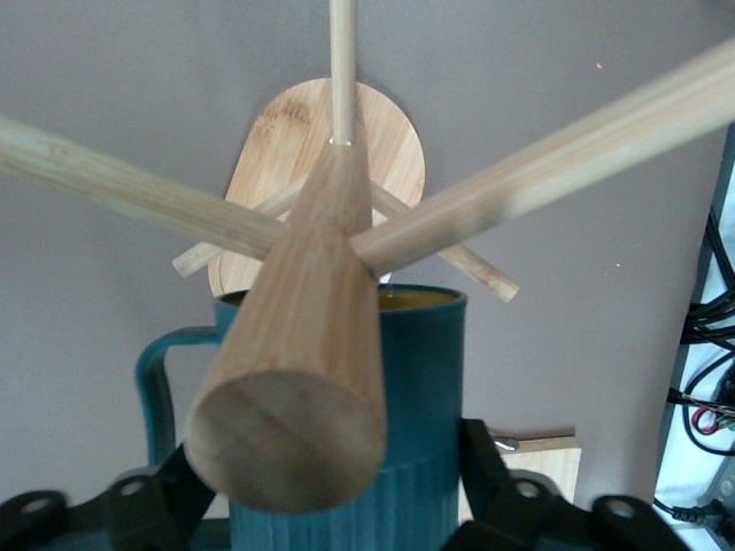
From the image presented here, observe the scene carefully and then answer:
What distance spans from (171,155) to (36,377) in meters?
0.25

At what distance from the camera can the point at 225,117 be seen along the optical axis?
1.014 ft

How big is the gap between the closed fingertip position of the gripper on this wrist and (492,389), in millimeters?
287

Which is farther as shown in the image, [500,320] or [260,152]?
[500,320]

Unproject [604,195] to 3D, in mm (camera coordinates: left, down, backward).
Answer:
(-180, -65, -341)

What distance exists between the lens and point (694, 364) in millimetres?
423

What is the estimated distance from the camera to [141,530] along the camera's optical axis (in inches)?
3.49

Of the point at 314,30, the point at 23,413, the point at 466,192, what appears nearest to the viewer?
the point at 466,192

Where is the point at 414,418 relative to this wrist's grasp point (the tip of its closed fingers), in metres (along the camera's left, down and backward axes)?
(-0.022, -0.026, 0.048)

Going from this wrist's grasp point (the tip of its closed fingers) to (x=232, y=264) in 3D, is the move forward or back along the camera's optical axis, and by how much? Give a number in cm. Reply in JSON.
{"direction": "forward", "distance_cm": 18.4}

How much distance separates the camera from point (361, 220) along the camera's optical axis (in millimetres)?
100

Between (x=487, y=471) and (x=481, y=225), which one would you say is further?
(x=487, y=471)

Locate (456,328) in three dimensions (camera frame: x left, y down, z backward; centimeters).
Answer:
(-2.4, 1.4, -12.6)

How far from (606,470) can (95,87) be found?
0.57 meters

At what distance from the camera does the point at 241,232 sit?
9.2cm

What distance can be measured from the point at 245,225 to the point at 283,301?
1.37 inches

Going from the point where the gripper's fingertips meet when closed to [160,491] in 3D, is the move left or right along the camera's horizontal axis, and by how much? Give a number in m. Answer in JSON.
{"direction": "left", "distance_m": 0.042}

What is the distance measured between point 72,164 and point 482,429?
129 millimetres

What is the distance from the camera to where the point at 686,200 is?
34.3cm

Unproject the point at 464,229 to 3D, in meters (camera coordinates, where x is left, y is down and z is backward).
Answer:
(-0.016, -0.009, -0.077)

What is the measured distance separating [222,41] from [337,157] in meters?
0.19

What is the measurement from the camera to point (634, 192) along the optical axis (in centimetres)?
34.0

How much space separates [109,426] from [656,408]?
53.3 cm

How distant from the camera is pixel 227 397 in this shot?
0.05m

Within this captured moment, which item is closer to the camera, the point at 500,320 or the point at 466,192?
the point at 466,192

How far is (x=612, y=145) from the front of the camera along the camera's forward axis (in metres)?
0.06

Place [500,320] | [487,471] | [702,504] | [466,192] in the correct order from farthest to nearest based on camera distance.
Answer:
[702,504], [500,320], [487,471], [466,192]
